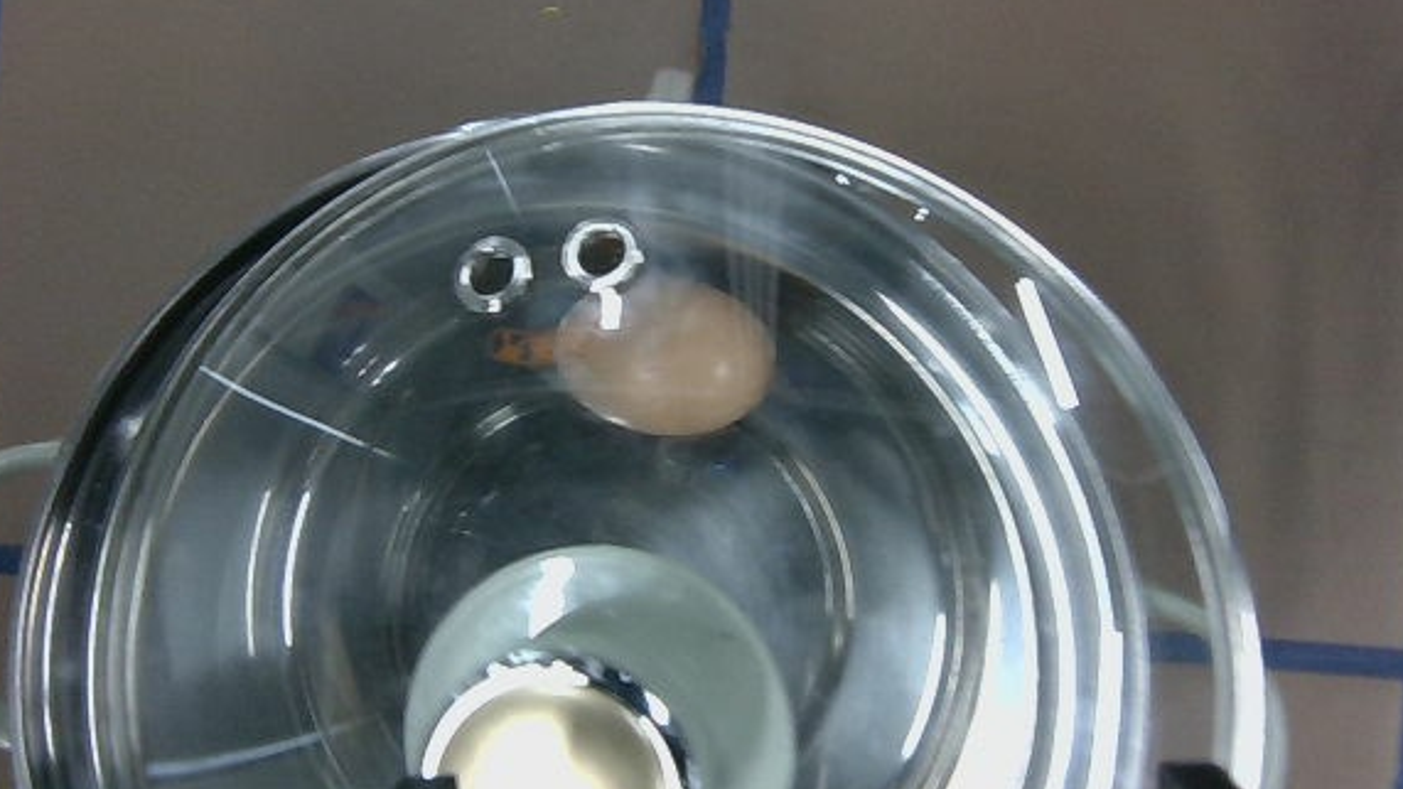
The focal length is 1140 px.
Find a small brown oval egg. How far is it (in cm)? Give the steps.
Position in the image: (669, 357)
Endpoints: (556, 357), (772, 357)
Size in the image = 772 − 556 = 216 px
True size ≈ 5.7 cm
Distance from the camera = focal length × true size / size in the image = 1140 × 5.7 / 216 = 30.1 cm
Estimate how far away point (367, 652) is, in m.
0.312
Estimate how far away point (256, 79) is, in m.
0.374
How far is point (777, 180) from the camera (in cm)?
24.5
